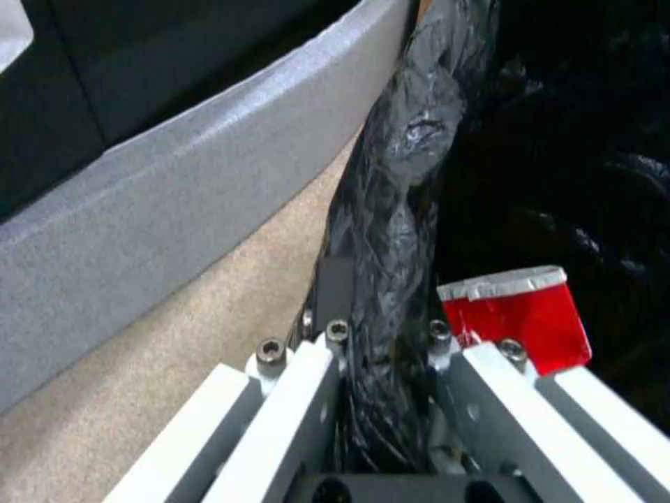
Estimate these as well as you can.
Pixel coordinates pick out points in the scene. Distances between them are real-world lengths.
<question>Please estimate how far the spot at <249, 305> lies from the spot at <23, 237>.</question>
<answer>26.4 centimeters.</answer>
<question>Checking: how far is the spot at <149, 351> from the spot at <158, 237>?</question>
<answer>12.2 centimeters.</answer>
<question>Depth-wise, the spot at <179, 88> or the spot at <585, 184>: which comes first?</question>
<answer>The spot at <585, 184>.</answer>
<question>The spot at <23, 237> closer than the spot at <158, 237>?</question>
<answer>Yes.</answer>
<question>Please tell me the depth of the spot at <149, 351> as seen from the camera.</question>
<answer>46.5 centimeters.</answer>
